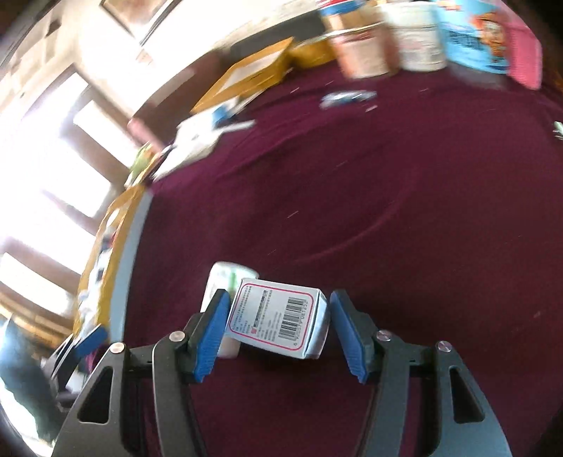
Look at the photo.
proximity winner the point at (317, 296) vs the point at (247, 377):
The point at (317, 296).
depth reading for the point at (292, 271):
14.9 cm.
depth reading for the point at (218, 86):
49.2 cm.
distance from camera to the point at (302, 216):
16.7 cm.
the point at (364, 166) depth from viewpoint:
16.1 cm.
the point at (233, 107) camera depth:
36.4 cm.
